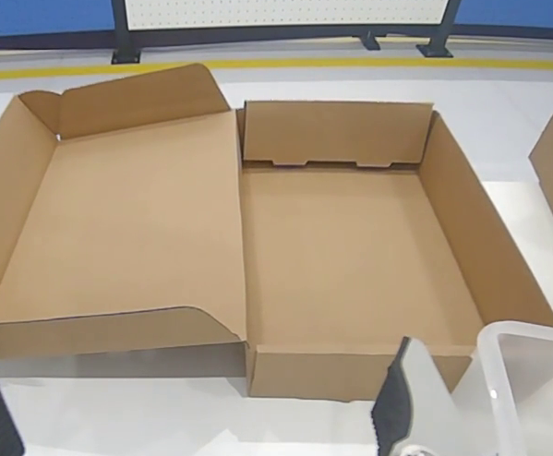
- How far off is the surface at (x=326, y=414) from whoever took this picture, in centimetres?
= 32.4
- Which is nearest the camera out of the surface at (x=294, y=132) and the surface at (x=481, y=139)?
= surface at (x=294, y=132)
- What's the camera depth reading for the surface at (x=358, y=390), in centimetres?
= 32.2
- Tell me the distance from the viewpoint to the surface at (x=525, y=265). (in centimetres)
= 38.0
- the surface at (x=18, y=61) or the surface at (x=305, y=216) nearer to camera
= surface at (x=305, y=216)
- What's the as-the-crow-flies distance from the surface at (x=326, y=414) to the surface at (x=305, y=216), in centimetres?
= 21.9
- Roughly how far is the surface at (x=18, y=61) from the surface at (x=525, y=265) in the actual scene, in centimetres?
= 201.5
